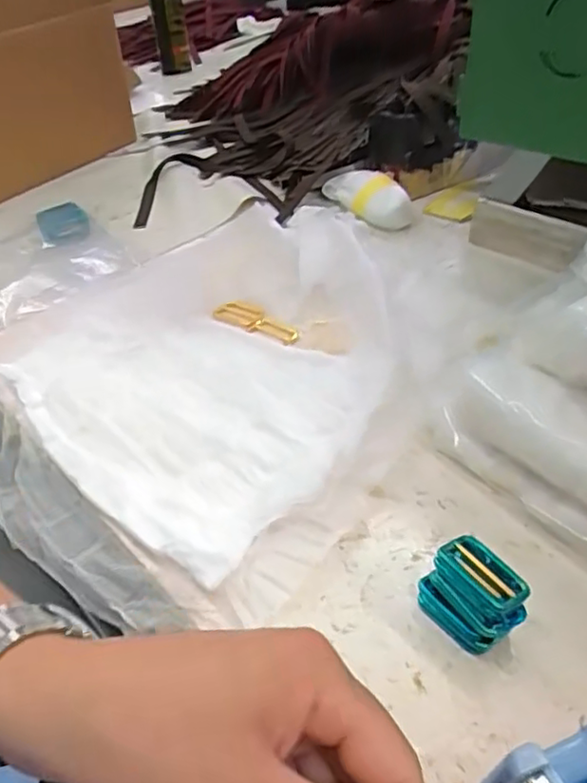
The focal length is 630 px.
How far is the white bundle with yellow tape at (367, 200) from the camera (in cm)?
72.0
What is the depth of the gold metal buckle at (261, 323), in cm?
57.9
